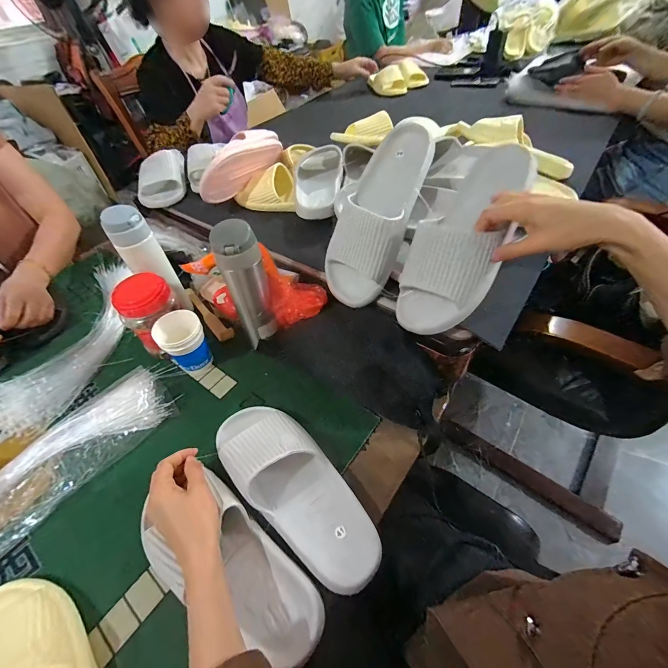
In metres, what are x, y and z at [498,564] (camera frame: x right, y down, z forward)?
(0.241, 0.337, 0.468)

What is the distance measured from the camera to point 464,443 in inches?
44.91

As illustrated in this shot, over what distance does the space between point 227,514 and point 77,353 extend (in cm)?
47.7

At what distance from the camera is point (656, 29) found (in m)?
1.366

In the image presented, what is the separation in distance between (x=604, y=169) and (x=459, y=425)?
1.022 meters

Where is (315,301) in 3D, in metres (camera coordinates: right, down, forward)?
(-0.032, -0.054, 0.539)

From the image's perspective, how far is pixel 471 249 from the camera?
1.342ft

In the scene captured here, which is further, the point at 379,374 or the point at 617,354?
the point at 617,354

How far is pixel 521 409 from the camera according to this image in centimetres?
121.2

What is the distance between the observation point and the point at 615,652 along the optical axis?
0.206 metres

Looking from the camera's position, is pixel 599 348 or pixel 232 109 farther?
pixel 232 109

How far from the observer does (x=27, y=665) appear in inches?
11.90

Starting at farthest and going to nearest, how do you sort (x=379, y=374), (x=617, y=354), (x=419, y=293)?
(x=617, y=354) → (x=379, y=374) → (x=419, y=293)

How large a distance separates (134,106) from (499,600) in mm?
1774

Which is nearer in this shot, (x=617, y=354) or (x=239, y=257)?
(x=239, y=257)

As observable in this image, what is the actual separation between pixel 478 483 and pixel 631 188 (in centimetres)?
111.9

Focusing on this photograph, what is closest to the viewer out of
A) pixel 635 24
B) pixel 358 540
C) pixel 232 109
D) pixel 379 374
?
pixel 358 540

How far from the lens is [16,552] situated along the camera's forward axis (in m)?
0.417

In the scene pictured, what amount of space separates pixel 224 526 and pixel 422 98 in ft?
5.242

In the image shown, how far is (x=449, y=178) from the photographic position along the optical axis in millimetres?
559

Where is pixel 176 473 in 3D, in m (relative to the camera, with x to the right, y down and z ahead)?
(-0.194, 0.172, 0.394)

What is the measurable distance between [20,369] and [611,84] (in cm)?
172.5

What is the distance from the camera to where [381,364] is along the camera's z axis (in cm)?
50.0
